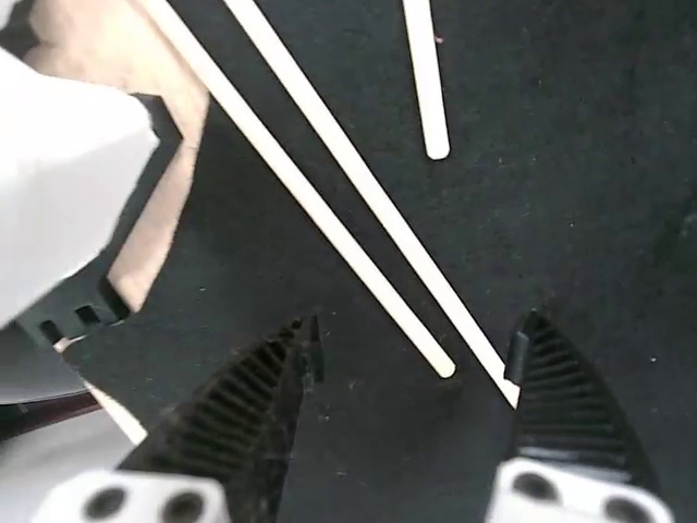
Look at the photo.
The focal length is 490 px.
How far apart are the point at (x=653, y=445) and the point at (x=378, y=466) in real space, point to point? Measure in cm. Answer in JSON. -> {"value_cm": 10.1}
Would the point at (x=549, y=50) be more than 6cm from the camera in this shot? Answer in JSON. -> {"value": true}
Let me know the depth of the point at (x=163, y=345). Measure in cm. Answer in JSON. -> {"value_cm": 17.0}
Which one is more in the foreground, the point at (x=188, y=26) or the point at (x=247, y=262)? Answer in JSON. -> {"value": "point at (x=188, y=26)"}
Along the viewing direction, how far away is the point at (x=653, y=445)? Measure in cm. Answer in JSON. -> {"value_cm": 17.9}
